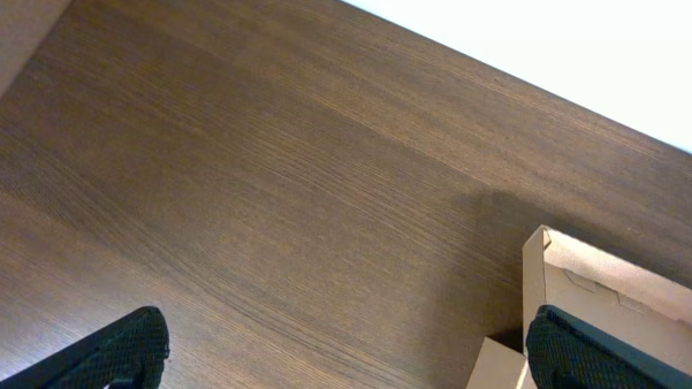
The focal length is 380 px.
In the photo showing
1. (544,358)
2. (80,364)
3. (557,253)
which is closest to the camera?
(80,364)

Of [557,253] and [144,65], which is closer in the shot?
[557,253]

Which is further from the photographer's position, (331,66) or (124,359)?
(331,66)

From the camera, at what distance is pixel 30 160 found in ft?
1.571

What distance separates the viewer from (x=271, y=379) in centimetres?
42.1

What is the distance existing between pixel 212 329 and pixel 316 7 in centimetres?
43.4

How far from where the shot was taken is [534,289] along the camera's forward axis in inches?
14.58

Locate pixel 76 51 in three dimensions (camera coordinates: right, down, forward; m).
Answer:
(-0.363, -0.194, 0.507)

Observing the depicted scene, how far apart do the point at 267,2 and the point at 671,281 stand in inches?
23.33

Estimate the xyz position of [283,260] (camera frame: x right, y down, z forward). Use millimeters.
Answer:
(-73, 78, 445)

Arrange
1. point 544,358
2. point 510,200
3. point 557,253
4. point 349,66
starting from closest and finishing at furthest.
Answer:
point 544,358, point 557,253, point 510,200, point 349,66

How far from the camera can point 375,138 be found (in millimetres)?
471

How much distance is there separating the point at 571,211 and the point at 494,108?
0.158 metres

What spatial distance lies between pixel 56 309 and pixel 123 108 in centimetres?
25.5

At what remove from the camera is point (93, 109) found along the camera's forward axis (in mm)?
490

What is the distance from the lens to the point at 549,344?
3.34 inches

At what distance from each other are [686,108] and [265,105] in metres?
0.485

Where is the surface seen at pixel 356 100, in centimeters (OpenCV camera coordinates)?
(1.4, -12.1, 48.2)

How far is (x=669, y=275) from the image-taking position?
42.8 cm

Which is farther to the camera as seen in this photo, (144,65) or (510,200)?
(144,65)

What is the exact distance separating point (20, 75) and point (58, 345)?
0.355 m

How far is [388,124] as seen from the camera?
1.555ft

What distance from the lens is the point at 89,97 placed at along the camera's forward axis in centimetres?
49.3
